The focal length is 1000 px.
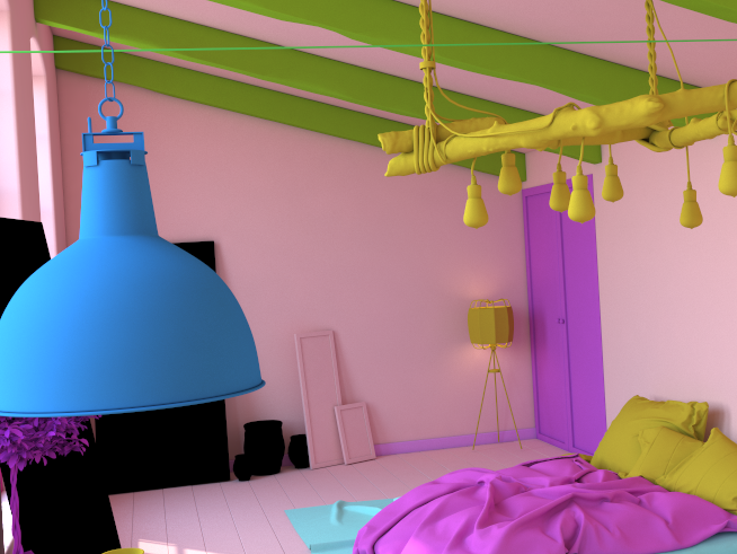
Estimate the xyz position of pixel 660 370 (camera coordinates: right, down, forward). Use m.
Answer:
(2.27, 0.73, 7.65)

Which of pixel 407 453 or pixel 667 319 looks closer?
pixel 667 319

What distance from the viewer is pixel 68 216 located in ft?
30.5

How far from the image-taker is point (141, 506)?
8.45m

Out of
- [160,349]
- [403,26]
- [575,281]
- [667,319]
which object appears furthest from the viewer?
[575,281]

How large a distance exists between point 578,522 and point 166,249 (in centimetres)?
433

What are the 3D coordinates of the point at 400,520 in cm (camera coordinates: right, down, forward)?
(21, 157, 648)

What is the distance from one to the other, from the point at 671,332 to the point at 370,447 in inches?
136

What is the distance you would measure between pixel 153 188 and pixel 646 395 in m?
4.84

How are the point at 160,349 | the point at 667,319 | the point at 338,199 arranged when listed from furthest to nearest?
1. the point at 338,199
2. the point at 667,319
3. the point at 160,349

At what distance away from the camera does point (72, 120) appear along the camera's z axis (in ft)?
30.5

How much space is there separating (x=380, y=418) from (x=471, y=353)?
1.14m

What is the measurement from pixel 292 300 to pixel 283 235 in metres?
0.64

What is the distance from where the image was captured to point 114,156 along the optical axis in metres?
1.94

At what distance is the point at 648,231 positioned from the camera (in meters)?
7.71

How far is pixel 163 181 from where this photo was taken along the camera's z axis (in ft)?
31.1

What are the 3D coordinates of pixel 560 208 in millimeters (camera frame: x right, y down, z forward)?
(832, -297, 4289)

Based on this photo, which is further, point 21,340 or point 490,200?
point 490,200

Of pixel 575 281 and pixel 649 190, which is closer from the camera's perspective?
pixel 649 190

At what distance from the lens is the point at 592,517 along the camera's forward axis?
18.9ft

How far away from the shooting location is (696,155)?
696 cm

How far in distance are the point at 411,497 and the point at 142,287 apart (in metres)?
5.11

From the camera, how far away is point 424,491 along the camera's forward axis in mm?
6640
